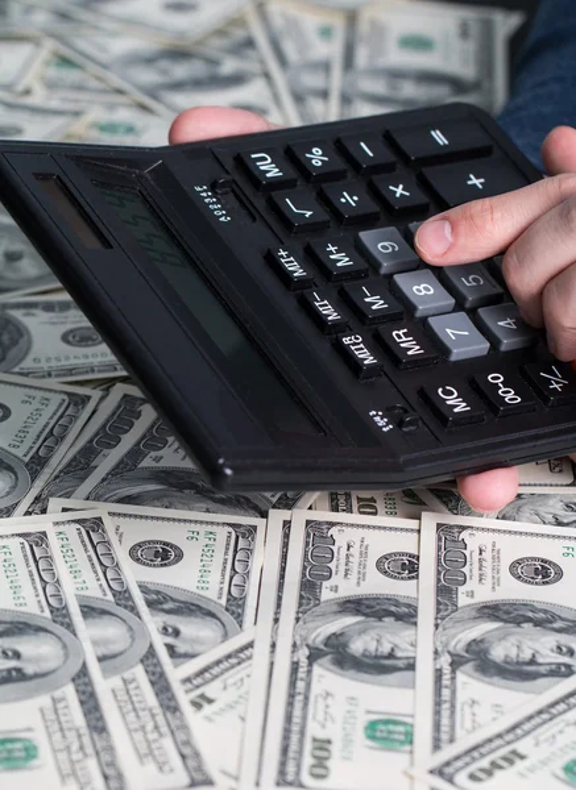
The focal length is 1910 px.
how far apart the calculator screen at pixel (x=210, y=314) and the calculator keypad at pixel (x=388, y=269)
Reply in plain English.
About 9 cm.
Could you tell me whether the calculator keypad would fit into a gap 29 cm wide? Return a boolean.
True
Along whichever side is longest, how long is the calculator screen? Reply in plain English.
Somewhere around 13 cm.
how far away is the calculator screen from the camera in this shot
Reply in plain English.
Close to 76 cm.
